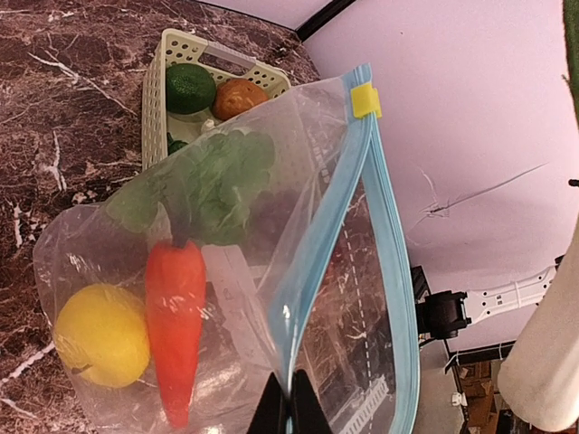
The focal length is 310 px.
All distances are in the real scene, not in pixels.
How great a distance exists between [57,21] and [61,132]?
0.187 meters

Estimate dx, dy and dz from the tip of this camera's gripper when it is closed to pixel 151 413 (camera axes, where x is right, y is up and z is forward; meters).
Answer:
(-0.108, -0.104, 0.109)

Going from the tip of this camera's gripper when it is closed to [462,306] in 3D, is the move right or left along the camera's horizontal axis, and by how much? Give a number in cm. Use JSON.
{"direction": "right", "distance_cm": 31.2}

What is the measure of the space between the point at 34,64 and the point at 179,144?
0.215 m

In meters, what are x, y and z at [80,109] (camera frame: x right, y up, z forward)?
(-0.228, 0.123, 0.288)

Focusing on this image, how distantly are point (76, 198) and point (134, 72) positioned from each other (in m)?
0.197

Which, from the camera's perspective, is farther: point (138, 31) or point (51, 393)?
point (138, 31)

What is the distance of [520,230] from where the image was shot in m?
0.560

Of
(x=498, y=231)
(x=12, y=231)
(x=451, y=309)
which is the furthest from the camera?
(x=498, y=231)

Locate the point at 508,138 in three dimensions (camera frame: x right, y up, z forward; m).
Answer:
(0.498, 0.174, 0.539)

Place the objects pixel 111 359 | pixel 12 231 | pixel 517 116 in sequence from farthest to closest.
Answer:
pixel 517 116
pixel 12 231
pixel 111 359

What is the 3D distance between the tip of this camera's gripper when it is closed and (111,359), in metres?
0.142

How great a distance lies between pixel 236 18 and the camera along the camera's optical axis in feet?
1.858

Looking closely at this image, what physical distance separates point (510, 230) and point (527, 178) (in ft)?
0.410

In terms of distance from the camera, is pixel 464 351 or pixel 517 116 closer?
pixel 517 116

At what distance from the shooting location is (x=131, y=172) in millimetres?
314

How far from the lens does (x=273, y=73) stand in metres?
0.426

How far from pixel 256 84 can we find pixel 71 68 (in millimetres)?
256

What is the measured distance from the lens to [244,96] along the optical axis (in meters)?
0.398

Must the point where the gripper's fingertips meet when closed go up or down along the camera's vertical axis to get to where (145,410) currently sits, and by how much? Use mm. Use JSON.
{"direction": "down", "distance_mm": 102}

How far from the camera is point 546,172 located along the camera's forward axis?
0.494 meters

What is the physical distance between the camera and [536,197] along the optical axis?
52.1 cm

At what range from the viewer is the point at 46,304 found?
0.211 meters

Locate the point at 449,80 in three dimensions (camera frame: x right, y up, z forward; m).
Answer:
(0.386, 0.318, 0.595)

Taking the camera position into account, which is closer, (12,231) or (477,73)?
(12,231)

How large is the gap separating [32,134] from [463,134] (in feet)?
2.537

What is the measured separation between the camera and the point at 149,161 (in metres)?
0.296
